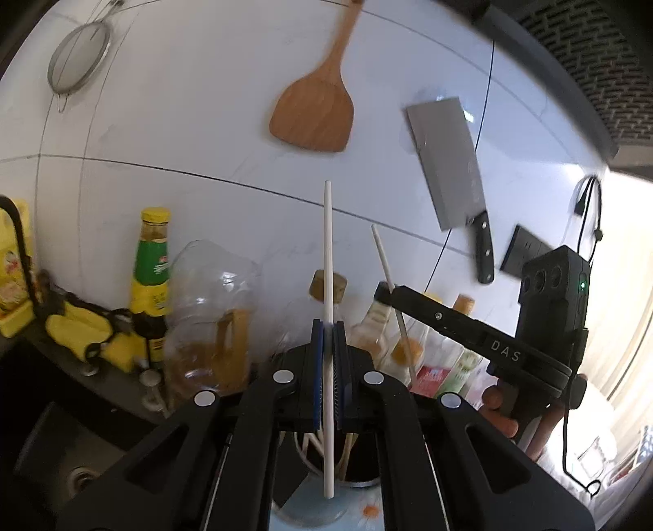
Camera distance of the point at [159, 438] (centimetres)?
Approximately 4.5 centimetres.
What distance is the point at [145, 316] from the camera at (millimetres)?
About 256 millimetres from the camera.
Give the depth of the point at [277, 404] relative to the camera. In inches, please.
Close to 2.7 inches.
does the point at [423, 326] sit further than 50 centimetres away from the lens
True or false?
false
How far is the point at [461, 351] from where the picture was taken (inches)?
I'd estimate 14.6 inches.
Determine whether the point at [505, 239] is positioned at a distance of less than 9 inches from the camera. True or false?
false
